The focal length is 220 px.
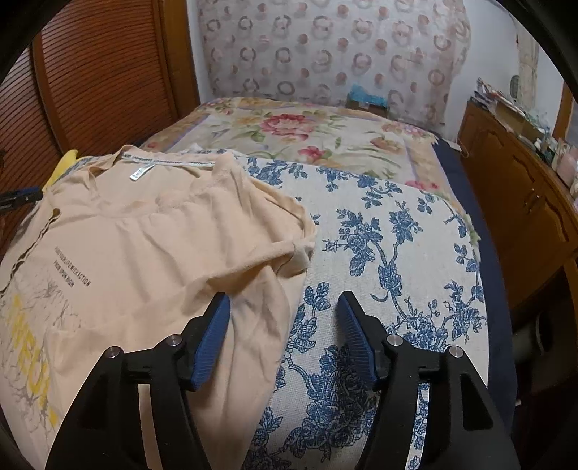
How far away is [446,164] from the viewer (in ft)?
2.451

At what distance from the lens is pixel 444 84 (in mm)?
1075

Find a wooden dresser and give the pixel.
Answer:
[524, 188]

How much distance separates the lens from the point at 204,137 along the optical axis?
2.849ft

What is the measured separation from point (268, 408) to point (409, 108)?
2.015 meters

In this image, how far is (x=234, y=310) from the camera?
11.4cm

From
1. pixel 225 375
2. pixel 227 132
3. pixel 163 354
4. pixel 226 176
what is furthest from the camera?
pixel 227 132

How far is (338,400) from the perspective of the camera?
8.9 centimetres

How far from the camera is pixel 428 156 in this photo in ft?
2.549

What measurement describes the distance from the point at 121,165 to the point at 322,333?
1.066ft

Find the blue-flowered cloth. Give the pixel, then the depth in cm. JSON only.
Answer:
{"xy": [397, 253], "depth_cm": 14.4}

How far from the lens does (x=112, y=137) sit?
0.713 metres

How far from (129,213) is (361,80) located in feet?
6.230

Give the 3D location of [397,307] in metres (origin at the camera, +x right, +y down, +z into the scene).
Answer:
(0.070, 0.042, 0.119)

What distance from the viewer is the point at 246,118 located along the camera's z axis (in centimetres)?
101.2

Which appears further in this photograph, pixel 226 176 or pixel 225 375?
pixel 226 176

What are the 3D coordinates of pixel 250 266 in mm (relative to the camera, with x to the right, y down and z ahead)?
(-17, 14, 113)

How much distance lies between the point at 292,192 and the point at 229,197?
53 mm

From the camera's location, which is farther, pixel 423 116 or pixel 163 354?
pixel 423 116
